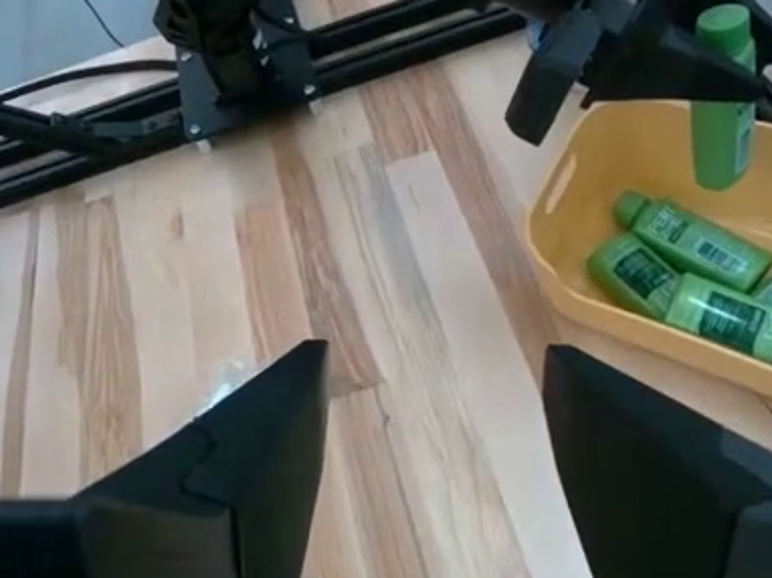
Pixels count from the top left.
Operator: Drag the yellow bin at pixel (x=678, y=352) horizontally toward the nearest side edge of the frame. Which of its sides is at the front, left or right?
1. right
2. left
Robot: 1.
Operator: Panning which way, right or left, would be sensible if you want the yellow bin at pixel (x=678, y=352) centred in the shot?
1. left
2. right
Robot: 2.
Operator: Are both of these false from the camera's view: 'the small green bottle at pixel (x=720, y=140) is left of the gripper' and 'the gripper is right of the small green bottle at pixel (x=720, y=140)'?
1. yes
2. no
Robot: 1.
